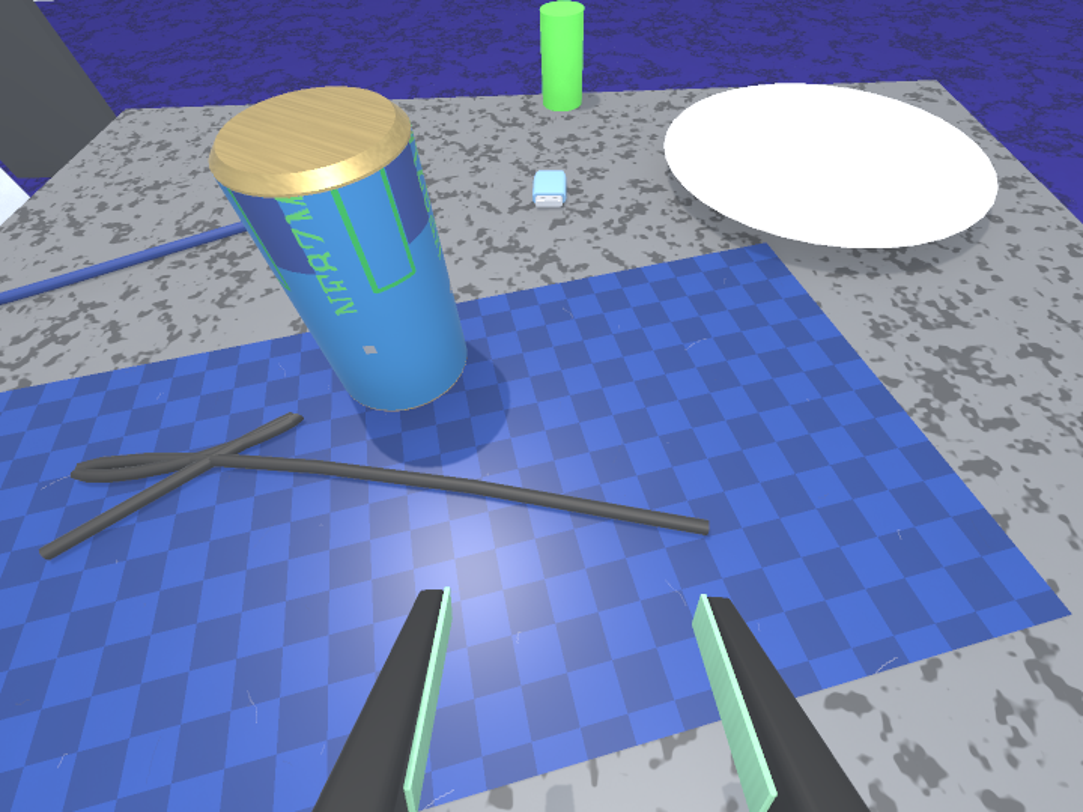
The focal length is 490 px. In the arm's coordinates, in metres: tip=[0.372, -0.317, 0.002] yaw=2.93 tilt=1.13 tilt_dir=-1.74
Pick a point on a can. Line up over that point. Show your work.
Can: at (348, 236)
Going straight down, the gripper lands at: (570, 669)
Gap right in the image ~ -0.072 m
Gap up in the image ~ 0.112 m
Image right, in the arm's axes = (cos(yaw), sin(yaw)) = (cos(2.93), sin(2.93)) = (-0.978, 0.210)
Image up, in the arm's axes = (-sin(yaw), cos(yaw)) = (-0.210, -0.978)
Move = gap right * image right + gap up * image up = -0.072 * (-0.978, 0.210) + 0.112 * (-0.210, -0.978) = (0.047, -0.125) m
New position = tip + move = (0.372, -0.317) + (0.047, -0.125) = (0.419, -0.442) m
Distance to move = sqrt(0.047**2 + (-0.125)**2) = 0.134 m
Lined up to begin with (within 0.02 m)? 0.134 >= 0.02, so no
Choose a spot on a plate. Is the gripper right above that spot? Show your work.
Plate: at (831, 166)
Going straight down, the gripper lands at: (570, 669)
Gap right in the image ~ 0.189 m
Gap up in the image ~ 0.317 m
Image right, in the arm's axes = (cos(yaw), sin(yaw)) = (cos(2.93), sin(2.93)) = (-0.978, 0.210)
Image up, in the arm's axes = (-sin(yaw), cos(yaw)) = (-0.210, -0.978)
Move = gap right * image right + gap up * image up = 0.189 * (-0.978, 0.210) + 0.317 * (-0.210, -0.978) = (-0.251, -0.270) m
New position = tip + move = (0.372, -0.317) + (-0.251, -0.270) = (0.121, -0.587) m
Distance to move = sqrt((-0.251)**2 + (-0.270)**2) = 0.369 m
Lined up (within 0.02 m)? 0.369 >= 0.02, so no
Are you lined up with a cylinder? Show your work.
Cylinder: at (561, 54)
Going straight down, the gripper lands at: (570, 669)
Gap right in the image ~ -0.001 m
Gap up in the image ~ 0.422 m
Image right, in the arm's axes = (cos(yaw), sin(yaw)) = (cos(2.93), sin(2.93)) = (-0.978, 0.210)
Image up, in the arm's axes = (-sin(yaw), cos(yaw)) = (-0.210, -0.978)
Move = gap right * image right + gap up * image up = -0.001 * (-0.978, 0.210) + 0.422 * (-0.210, -0.978) = (-0.088, -0.413) m
New position = tip + move = (0.372, -0.317) + (-0.088, -0.413) = (0.284, -0.730) m
Distance to move = sqrt((-0.088)**2 + (-0.413)**2) = 0.422 m
Lined up (within 0.02 m)? 0.422 >= 0.02, so no
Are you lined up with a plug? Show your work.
Plug: at (549, 188)
Going straight down, the gripper lands at: (570, 669)
Gap right in the image ~ -0.011 m
Gap up in the image ~ 0.292 m
Image right, in the arm's axes = (cos(yaw), sin(yaw)) = (cos(2.93), sin(2.93)) = (-0.978, 0.210)
Image up, in the arm's axes = (-sin(yaw), cos(yaw)) = (-0.210, -0.978)
Move = gap right * image right + gap up * image up = -0.011 * (-0.978, 0.210) + 0.292 * (-0.210, -0.978) = (-0.051, -0.288) m
New position = tip + move = (0.372, -0.317) + (-0.051, -0.288) = (0.321, -0.605) m
Distance to move = sqrt((-0.051)**2 + (-0.288)**2) = 0.292 m
Lined up (within 0.02 m)? 0.292 >= 0.02, so no
